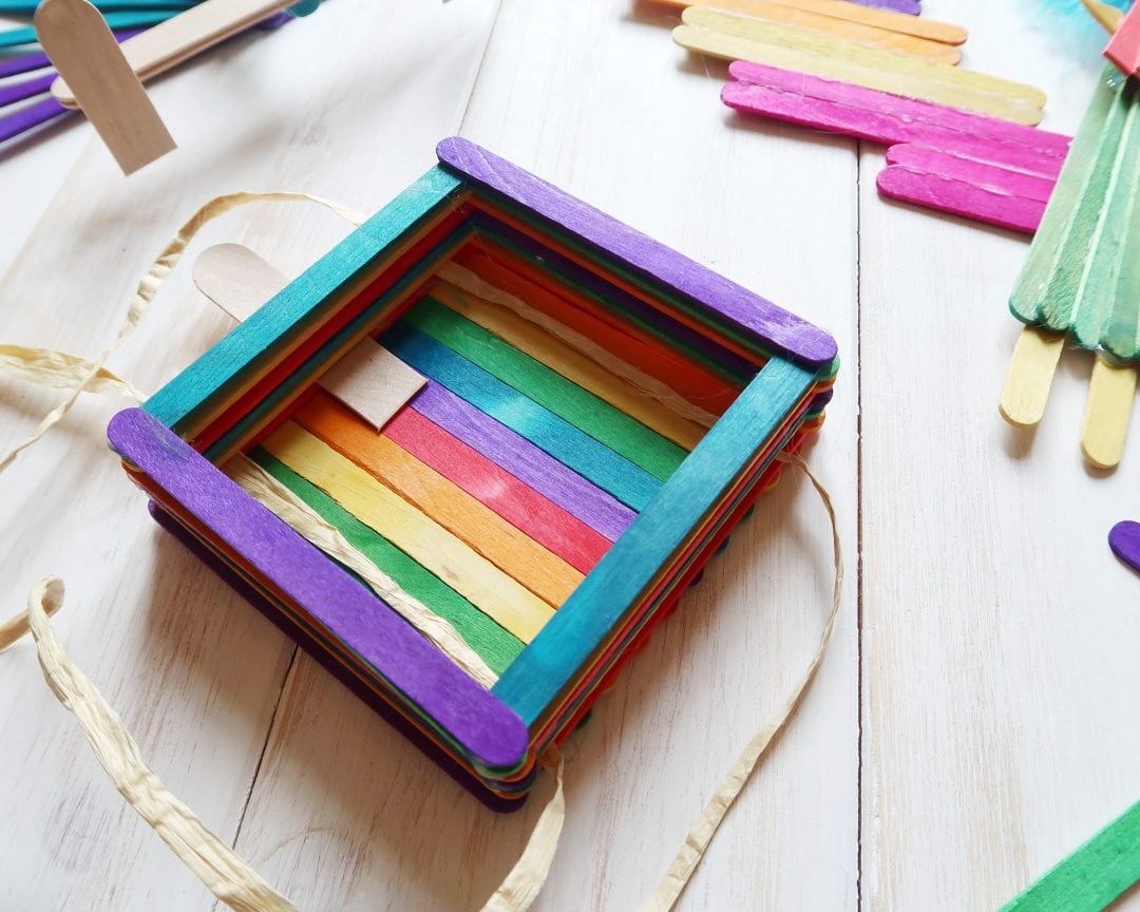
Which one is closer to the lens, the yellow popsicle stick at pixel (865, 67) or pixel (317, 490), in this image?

Pixel (317, 490).

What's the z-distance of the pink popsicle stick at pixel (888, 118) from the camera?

41.7 cm.

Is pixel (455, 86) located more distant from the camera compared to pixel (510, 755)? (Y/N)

Y.

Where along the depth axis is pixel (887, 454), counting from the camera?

36.2 cm.

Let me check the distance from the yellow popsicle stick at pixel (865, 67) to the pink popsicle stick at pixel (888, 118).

2.3 cm.

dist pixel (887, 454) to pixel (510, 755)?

13.2 cm.

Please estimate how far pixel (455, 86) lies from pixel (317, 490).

15.4 cm.

